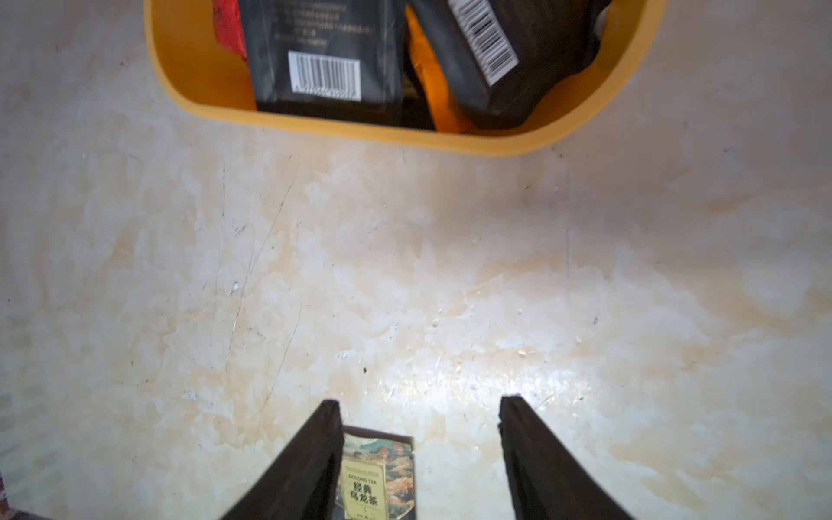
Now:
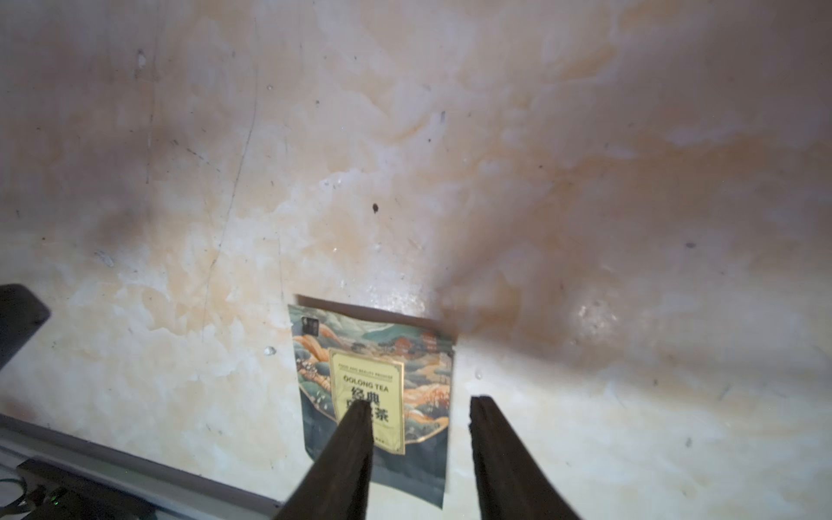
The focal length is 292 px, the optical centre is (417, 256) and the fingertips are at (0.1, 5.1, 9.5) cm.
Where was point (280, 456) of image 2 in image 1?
out of view
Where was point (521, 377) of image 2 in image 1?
[453, 471]
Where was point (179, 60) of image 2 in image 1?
[258, 288]
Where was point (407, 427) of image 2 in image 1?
[390, 509]
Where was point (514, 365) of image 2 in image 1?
[448, 463]
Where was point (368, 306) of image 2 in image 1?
[362, 427]
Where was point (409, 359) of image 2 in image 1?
[388, 461]
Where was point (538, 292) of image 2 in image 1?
[454, 419]
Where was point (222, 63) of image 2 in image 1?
[282, 292]
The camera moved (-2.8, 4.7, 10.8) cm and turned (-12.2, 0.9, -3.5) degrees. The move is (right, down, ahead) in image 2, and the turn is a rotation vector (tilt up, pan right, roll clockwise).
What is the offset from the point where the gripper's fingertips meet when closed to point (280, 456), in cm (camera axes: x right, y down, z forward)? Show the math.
Match in image 1: out of view, so can't triangulate
Depth ≈ 17.7 cm
Right of the camera ≈ -8.3 cm
Down from the camera ≈ 11.3 cm
Offset = (right, down, depth) − fingertips = (-8.3, 11.3, 17.7) − (0.1, 5.1, 9.5) = (-8.4, 6.2, 8.2) cm
Is that point where the fingertips would close? no
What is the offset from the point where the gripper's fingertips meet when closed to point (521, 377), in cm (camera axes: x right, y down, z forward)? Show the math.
Match in image 1: (453, 471)
Lens distortion: small
Corrected for the turn = (453, 471) rotated by (12.2, -0.9, 3.5) degrees = (435, 388)
Shift in x = 435 − 521 = -86 px
Pixels from centre = 435 − 417 = 18 px
Depth = (focal length × move right − pixels from centre × move ahead) / shift = (292 × (-2.8) − 18 × 10.8) / (-86) = (-817.6 − 194.4) / (-86) = -1012 / (-86) = 11.8 cm
Right of the camera ≈ 4.2 cm
Down from the camera ≈ 4.5 cm
Offset = (right, down, depth) − fingertips = (4.2, 4.5, 11.8) − (0.1, 5.1, 9.5) = (4.1, -0.6, 2.3) cm
Is that point where the fingertips would close? no
